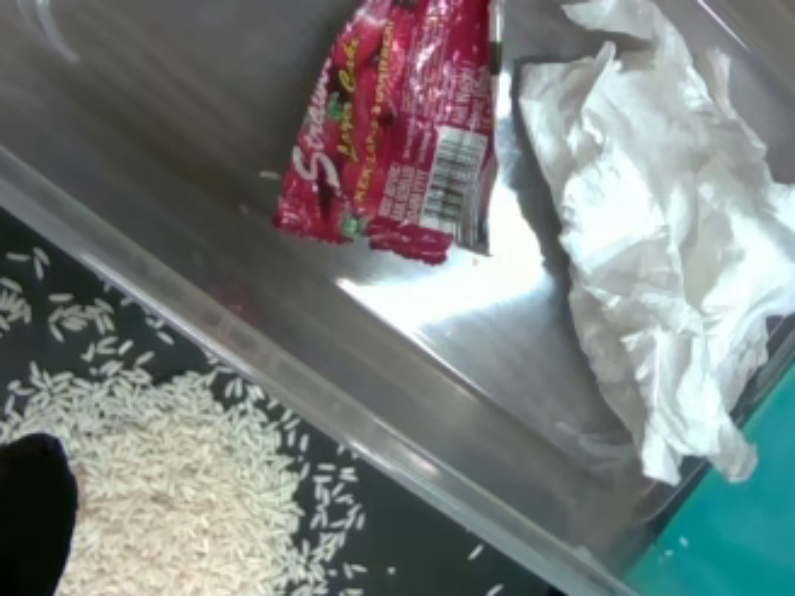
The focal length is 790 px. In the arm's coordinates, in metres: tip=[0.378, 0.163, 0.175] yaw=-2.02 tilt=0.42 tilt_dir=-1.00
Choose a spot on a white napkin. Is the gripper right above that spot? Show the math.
White napkin: at (711, 248)
Where the gripper would land: (336, 246)
Offset right in the image ≈ 0.116 m
Offset up in the image ≈ 0.003 m
Image right, in the arm's axes = (cos(yaw), sin(yaw)) = (cos(-2.02), sin(-2.02)) = (-0.434, -0.901)
Image up, in the arm's axes = (-sin(yaw), cos(yaw)) = (0.901, -0.434)
Move = offset right · image right + offset up · image up = 0.116 · (-0.434, -0.901) + 0.003 · (0.901, -0.434) = (-0.048, -0.106) m
New position = tip + move = (0.378, 0.163) + (-0.048, -0.106) = (0.330, 0.057) m
Length of the move = √((-0.048)² + (-0.106)²) = 0.116 m
Lined up (within 0.02 m)? 0.116 ≥ 0.02, so no
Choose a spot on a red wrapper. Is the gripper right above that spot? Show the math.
Red wrapper: at (389, 178)
Where the gripper would land: (336, 246)
Offset right in the image ≈ 0.015 m
Offset up in the image ≈ 0.025 m
Image right, in the arm's axes = (cos(yaw), sin(yaw)) = (cos(-2.02), sin(-2.02)) = (-0.434, -0.901)
Image up, in the arm's axes = (-sin(yaw), cos(yaw)) = (0.901, -0.434)
Move = offset right · image right + offset up · image up = 0.015 · (-0.434, -0.901) + 0.025 · (0.901, -0.434) = (0.016, -0.024) m
New position = tip + move = (0.378, 0.163) + (0.016, -0.024) = (0.394, 0.139) m
Length of the move = √(0.016² + (-0.024)²) = 0.029 m
Lined up (within 0.02 m)? 0.029 ≥ 0.02, so no
